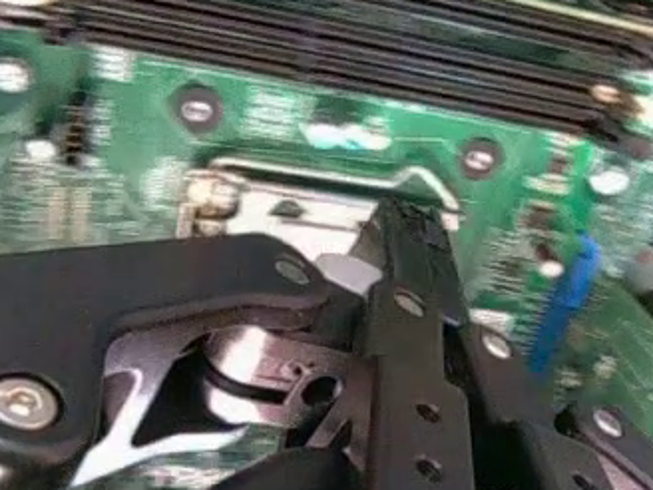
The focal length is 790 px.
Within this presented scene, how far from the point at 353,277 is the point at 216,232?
89mm

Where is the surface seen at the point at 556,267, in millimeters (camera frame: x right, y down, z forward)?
(64, 7, 218)

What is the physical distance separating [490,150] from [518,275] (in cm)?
4.2

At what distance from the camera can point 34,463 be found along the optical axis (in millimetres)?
66

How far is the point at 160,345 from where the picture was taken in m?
0.09

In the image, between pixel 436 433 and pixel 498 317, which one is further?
pixel 498 317

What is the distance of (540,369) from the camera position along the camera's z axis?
23.6cm

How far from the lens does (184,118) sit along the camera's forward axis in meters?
0.20

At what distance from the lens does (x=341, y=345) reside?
0.12 metres

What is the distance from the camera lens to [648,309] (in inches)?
7.82

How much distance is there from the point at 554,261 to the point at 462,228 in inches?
1.07

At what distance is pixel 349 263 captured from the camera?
133 mm

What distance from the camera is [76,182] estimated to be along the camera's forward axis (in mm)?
204

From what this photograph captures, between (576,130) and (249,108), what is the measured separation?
0.278 feet

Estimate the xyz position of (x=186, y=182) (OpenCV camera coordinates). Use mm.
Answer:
(-36, -16, 207)

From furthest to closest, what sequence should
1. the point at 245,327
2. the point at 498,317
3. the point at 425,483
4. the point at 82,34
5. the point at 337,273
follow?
1. the point at 498,317
2. the point at 82,34
3. the point at 337,273
4. the point at 245,327
5. the point at 425,483

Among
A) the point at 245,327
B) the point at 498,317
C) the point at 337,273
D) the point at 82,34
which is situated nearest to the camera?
the point at 245,327

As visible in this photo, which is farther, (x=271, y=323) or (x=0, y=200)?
(x=0, y=200)

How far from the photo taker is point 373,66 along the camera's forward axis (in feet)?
0.64

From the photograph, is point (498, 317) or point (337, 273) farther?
point (498, 317)

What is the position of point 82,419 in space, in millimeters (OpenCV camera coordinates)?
(-22, 16, 72)

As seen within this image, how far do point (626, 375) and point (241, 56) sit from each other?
124mm

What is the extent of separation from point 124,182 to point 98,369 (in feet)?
0.44
